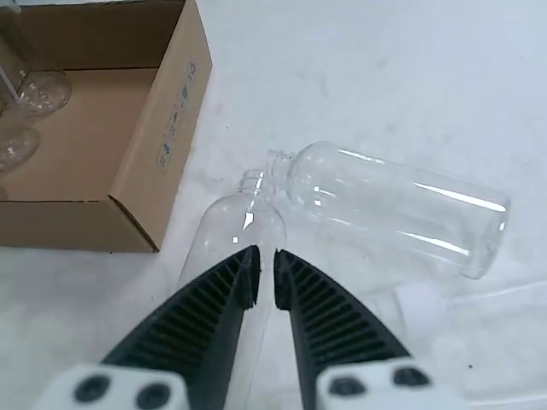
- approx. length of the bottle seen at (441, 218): 139 mm.
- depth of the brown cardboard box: 238 mm.
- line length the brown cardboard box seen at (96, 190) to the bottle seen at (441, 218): 206 mm.
